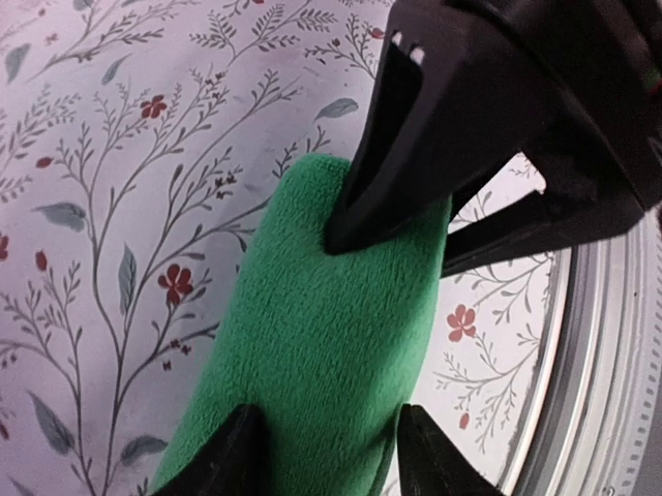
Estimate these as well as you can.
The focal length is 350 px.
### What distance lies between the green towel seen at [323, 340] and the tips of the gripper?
About 2.5 cm.

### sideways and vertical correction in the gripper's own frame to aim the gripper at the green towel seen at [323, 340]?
0.2 cm to the left; 2.3 cm up.

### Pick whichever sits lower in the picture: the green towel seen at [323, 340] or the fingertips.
The fingertips.

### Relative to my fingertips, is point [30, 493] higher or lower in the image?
Lower.

